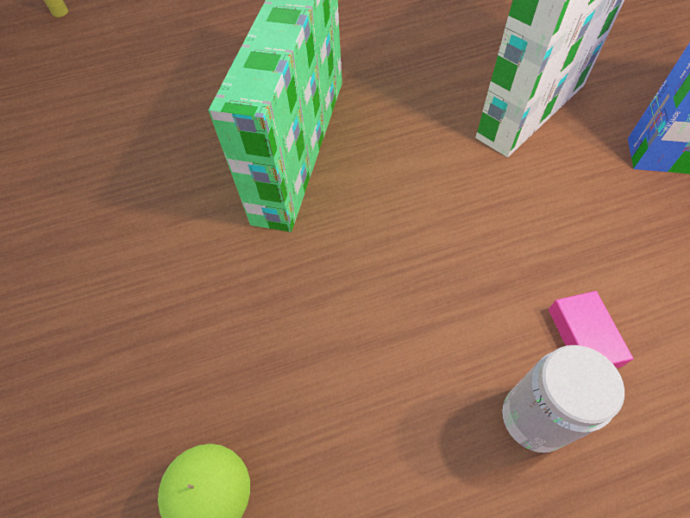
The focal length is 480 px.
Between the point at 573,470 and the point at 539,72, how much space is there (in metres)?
0.413

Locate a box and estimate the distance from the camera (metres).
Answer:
[279, 106], 0.477 metres

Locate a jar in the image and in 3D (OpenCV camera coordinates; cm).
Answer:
[563, 399], at (16.6, 10.6, 36.6)

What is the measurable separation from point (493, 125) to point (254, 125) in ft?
1.102

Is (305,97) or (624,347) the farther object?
(305,97)

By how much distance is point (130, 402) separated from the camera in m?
0.503

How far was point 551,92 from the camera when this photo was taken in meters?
0.616

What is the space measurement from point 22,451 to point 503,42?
664 millimetres

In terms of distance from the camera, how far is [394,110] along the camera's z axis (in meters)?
0.705

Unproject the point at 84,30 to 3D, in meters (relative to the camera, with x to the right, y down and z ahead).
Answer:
(-0.449, -0.393, 0.831)

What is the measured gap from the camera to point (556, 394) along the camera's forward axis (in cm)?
36.8

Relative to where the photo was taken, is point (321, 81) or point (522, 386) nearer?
point (522, 386)

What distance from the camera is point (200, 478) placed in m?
0.397

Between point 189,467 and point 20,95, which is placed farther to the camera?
point 20,95

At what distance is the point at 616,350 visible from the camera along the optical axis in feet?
1.587

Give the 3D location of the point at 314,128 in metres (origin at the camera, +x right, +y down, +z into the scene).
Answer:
(-0.039, -0.168, 0.622)

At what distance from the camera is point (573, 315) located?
1.655 ft

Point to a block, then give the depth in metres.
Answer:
(590, 326), 0.497 metres

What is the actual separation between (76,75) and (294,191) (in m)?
0.465

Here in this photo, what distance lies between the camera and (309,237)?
1.962 feet
